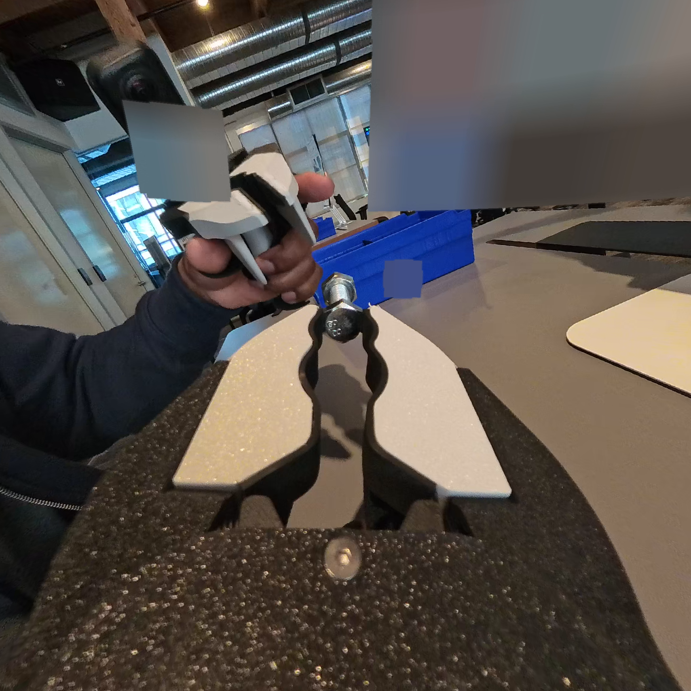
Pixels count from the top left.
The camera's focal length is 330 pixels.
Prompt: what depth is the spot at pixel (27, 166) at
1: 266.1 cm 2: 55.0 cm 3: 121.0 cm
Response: 1: 266.1 cm

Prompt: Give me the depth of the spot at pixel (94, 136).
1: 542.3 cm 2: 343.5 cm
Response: 2: 343.5 cm

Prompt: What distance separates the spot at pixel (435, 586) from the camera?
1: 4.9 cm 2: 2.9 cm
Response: 1: 4.9 cm

